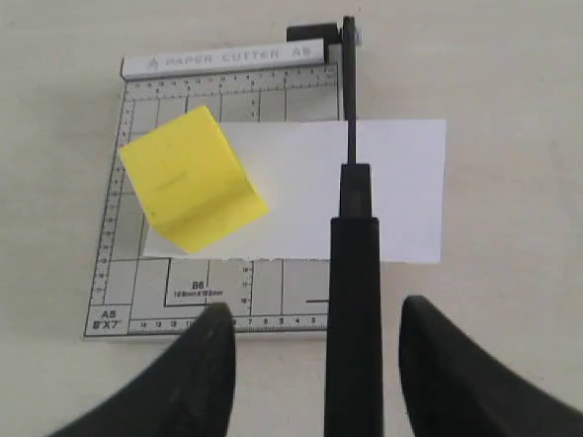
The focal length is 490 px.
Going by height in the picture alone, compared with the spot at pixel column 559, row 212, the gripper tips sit lower.
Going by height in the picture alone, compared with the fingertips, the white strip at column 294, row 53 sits higher.
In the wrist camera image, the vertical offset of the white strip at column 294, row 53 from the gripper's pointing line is 0.05 metres up.
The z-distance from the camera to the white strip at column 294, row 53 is 0.40 metres.
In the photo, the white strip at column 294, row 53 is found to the left of the gripper.
